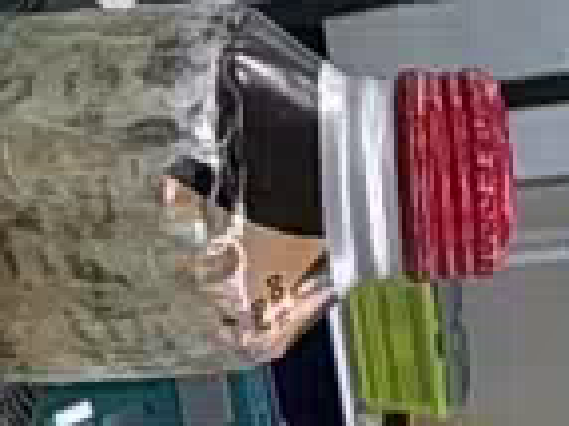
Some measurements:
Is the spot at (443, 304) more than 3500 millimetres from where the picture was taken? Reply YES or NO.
NO
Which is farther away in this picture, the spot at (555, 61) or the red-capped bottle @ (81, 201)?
the spot at (555, 61)
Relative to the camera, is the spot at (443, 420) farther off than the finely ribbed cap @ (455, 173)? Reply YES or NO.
YES
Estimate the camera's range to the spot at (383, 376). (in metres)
1.951 metres
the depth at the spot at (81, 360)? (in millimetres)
153 millimetres
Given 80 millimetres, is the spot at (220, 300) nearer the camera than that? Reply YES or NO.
NO
